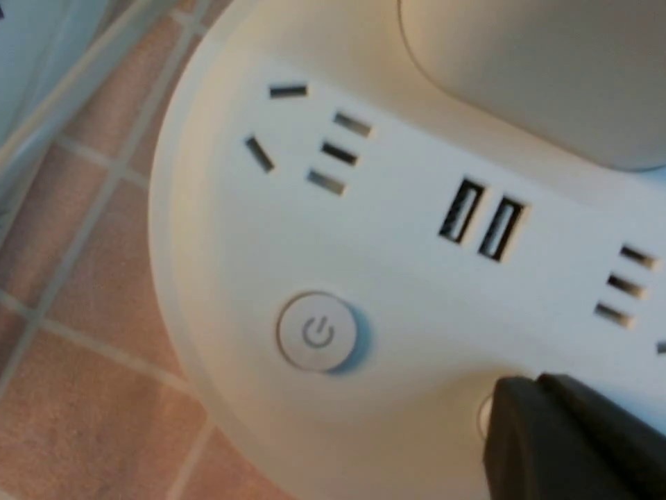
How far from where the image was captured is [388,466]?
12.2cm

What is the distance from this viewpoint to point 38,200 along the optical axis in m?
0.14

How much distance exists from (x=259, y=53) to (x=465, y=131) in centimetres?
4.3

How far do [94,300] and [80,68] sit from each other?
0.05 meters

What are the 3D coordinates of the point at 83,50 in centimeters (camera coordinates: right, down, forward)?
(-5.7, -4.5, 14.2)

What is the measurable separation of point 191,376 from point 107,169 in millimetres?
54

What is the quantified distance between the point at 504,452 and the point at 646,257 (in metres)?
0.06

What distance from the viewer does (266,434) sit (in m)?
0.12

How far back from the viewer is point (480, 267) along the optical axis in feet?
0.41

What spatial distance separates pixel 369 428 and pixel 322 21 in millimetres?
80

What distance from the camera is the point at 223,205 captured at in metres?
0.12

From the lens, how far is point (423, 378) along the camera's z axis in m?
0.12

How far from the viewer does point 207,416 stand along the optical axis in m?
0.15

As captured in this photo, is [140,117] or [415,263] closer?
[415,263]

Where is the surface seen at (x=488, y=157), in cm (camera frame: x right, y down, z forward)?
(3.0, -1.8, 12.6)

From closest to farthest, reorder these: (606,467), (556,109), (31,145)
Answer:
(606,467) → (556,109) → (31,145)

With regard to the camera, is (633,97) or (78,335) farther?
(78,335)

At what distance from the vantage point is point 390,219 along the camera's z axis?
0.406 ft

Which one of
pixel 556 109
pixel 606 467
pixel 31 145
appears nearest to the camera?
pixel 606 467

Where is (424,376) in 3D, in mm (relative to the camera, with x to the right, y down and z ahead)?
(18, 25, 123)

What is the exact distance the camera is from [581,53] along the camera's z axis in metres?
0.09

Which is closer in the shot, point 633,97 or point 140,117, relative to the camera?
point 633,97

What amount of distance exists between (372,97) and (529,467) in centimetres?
7.3
